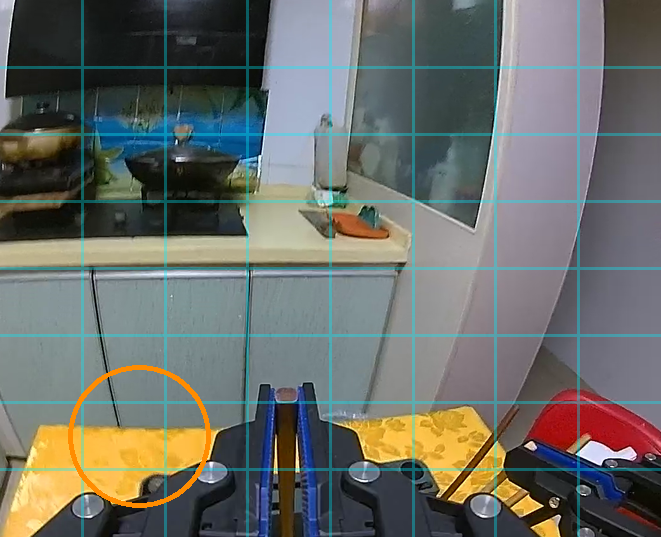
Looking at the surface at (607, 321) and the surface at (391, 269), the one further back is the surface at (607, 321).
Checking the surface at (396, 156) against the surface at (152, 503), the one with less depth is the surface at (152, 503).
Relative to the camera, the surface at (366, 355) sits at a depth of 1.09 meters.
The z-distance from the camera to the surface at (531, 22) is 0.57 meters.
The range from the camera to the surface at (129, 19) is 0.90 meters.
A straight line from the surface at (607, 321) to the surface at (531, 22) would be 1.70 meters long.
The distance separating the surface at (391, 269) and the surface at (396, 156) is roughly 0.33 meters.
